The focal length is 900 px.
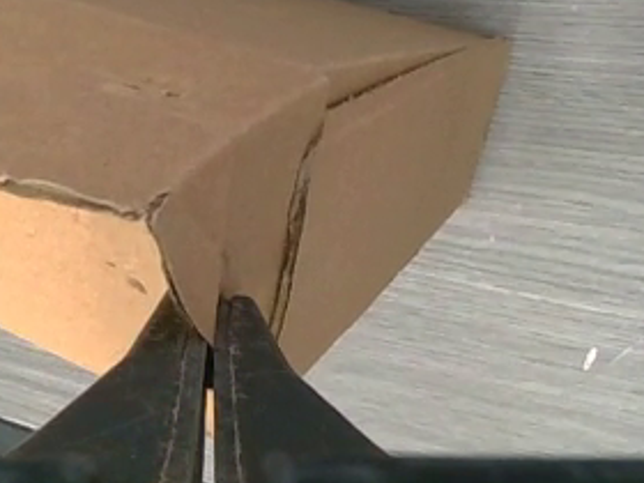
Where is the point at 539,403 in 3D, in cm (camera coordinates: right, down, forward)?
(7.8, 5.9, 34.2)

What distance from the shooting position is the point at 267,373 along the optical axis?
105mm

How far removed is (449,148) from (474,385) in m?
0.111

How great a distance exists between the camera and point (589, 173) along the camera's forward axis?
1.036ft

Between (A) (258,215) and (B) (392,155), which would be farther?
(B) (392,155)

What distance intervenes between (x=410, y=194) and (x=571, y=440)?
14.3 centimetres

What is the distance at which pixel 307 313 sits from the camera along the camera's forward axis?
7.62 inches

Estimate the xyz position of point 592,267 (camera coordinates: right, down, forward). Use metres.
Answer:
(0.093, 0.009, 0.324)

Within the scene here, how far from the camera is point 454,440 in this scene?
357 millimetres

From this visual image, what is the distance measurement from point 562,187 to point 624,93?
0.037 meters

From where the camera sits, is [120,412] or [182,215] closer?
[120,412]

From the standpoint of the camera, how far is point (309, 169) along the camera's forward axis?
0.564 ft

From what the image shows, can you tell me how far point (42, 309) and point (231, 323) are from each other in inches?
2.11

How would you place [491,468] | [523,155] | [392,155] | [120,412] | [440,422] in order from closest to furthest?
[491,468], [120,412], [392,155], [523,155], [440,422]

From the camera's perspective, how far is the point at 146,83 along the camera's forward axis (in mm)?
168

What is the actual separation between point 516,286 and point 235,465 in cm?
26.6

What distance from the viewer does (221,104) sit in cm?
16.0

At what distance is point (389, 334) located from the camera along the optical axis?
35.5 centimetres

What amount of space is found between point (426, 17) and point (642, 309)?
0.125 meters

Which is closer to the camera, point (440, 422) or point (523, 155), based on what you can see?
point (523, 155)

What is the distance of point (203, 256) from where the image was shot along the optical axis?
5.59 inches

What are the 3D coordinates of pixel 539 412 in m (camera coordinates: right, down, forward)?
(0.079, 0.062, 0.343)

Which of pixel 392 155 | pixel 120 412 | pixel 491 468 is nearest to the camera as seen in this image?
pixel 491 468
